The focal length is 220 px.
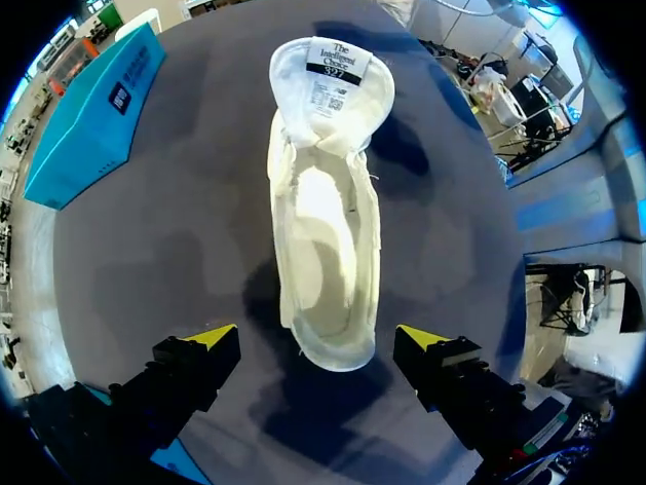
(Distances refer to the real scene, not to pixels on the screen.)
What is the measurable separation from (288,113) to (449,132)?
29.7cm

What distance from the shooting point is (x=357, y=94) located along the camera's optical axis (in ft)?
0.373

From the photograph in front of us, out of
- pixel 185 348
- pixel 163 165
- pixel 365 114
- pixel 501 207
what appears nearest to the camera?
pixel 185 348

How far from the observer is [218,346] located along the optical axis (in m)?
0.076

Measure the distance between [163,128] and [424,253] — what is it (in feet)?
1.417

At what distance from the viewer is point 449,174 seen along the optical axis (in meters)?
0.269

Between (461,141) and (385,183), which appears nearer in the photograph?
(385,183)

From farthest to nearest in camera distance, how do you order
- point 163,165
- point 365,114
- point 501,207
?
point 501,207
point 163,165
point 365,114

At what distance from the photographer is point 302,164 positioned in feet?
0.755

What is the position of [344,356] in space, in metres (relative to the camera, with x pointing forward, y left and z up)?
(0.117, -0.013, -0.068)

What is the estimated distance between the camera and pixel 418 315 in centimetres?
23.7

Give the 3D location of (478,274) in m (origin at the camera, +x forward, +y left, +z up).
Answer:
(0.251, -0.222, -0.045)

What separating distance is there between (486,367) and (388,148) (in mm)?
276

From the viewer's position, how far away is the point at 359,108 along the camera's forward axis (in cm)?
12.1

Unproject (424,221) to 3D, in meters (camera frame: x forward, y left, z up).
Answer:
(0.254, -0.129, 0.027)

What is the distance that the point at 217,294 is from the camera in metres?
0.222

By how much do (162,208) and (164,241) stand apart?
1.86 inches

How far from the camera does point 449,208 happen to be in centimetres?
26.0

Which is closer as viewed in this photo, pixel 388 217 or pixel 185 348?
pixel 185 348

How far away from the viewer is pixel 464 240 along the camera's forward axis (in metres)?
0.256

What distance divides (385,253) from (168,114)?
404 millimetres

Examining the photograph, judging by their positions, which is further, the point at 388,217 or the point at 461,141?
the point at 461,141

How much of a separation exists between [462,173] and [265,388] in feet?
1.327
